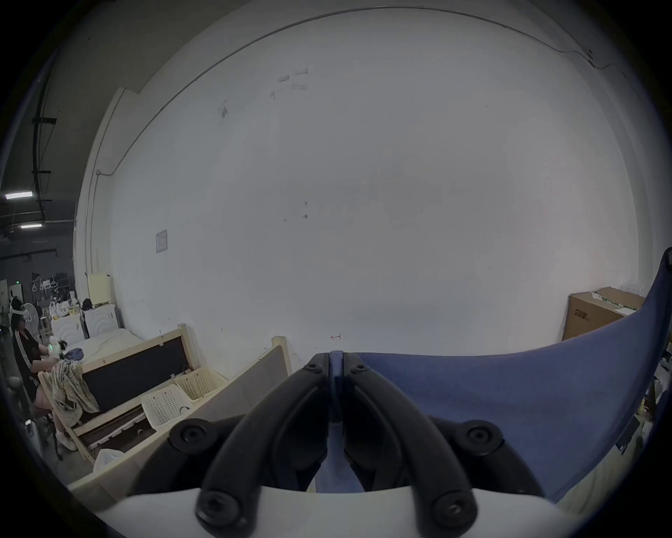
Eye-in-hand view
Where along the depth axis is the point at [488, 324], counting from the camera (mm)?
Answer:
Approximately 680 mm.
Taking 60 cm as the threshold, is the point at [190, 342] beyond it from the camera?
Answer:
Yes.
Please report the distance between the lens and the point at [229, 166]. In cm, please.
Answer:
Approximately 95.0 cm.
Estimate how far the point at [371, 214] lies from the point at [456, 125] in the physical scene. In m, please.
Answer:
Approximately 0.590 m.
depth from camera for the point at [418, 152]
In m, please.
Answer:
Approximately 0.690 m.
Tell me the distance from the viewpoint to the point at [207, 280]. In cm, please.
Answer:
Approximately 105.8 cm.
